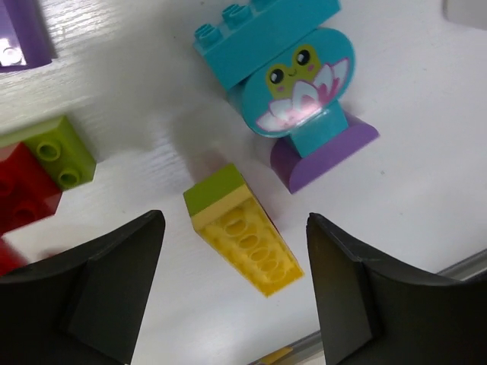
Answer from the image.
(1) If I slice the image with a vertical cut through the gripper, which piece, right or left, would not contain the lime-on-red brick seen at (29,194)? Answer in JSON.
Solution: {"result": "right"}
(2) If someone wants the gripper to back off from the lime-on-red brick seen at (29,194), which way, right or left, should they move it in the camera's view? Answer in JSON.
Solution: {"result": "right"}
(3) To extend this photo's scene beyond the gripper, continuing away from the lime green brick seen at (51,140), should I add canvas on the right or left edge? Answer in JSON.
Solution: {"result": "right"}
(4) Suppose the robot wants the lime green brick seen at (51,140) dead centre in its view. Should it rotate the camera left or right? Answer in JSON.
Solution: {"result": "left"}
